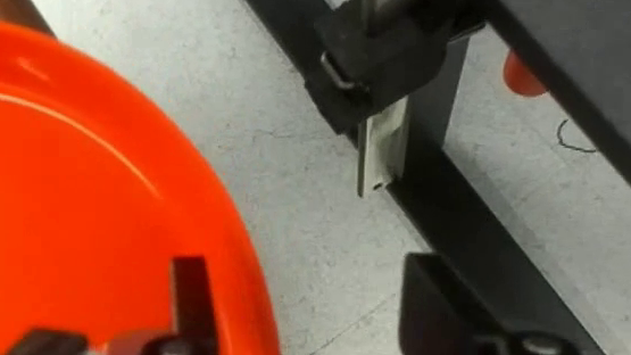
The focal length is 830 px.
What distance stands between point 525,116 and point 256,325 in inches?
34.65

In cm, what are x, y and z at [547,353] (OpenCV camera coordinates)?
(3.4, 2.7, 13.2)

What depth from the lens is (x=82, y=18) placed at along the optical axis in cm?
106.6

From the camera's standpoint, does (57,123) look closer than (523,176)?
Yes

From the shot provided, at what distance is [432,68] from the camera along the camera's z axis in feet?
0.935

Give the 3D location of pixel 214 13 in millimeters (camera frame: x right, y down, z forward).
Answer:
(-128, -206, 1051)

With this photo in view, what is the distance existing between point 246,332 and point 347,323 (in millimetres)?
810

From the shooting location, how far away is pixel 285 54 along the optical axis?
1.008 meters

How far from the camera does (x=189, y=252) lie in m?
0.182

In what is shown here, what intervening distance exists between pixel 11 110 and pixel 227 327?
7.8cm

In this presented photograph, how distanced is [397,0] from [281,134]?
2.536 ft

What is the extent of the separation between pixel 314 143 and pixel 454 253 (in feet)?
0.670

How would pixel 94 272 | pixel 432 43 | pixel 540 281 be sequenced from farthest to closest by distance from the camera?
pixel 540 281 > pixel 432 43 > pixel 94 272

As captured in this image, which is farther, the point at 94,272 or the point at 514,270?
the point at 514,270

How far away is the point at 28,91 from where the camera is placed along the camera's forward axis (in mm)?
194

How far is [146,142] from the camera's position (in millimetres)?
185

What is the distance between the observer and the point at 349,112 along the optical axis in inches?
11.28

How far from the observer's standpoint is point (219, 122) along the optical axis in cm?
102.3

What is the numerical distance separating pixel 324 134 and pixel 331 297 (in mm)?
194

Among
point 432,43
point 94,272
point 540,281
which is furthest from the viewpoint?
point 540,281

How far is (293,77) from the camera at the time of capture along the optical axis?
1.029 metres

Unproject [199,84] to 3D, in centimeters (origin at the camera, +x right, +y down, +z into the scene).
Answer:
(-14.4, -11.5, 103.5)
